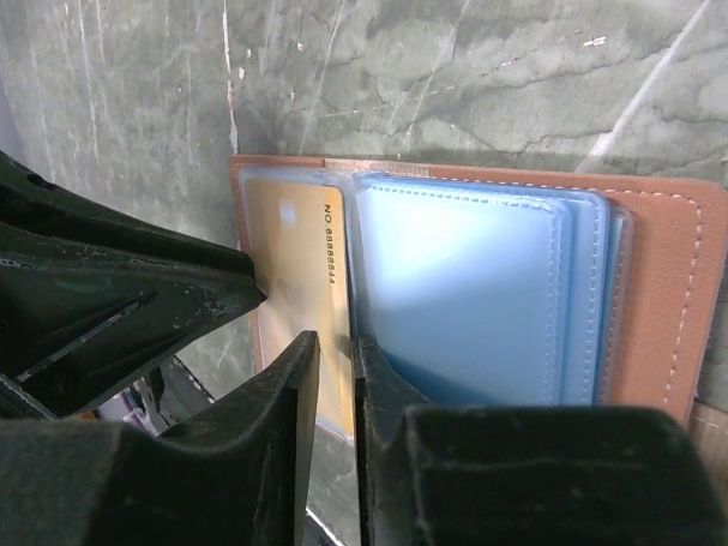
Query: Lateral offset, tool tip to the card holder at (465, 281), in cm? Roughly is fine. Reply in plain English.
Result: I need to move sideways to line up with the card holder at (465, 281), and the move is 3 centimeters right.
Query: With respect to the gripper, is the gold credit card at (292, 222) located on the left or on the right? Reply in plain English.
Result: To grasp the gold credit card at (292, 222), the jaws have to slide left.
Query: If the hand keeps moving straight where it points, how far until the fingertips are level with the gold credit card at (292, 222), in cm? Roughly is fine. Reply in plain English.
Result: Only counting the approach direction, the gold credit card at (292, 222) is forward of the fingertip plane by 3 centimeters.
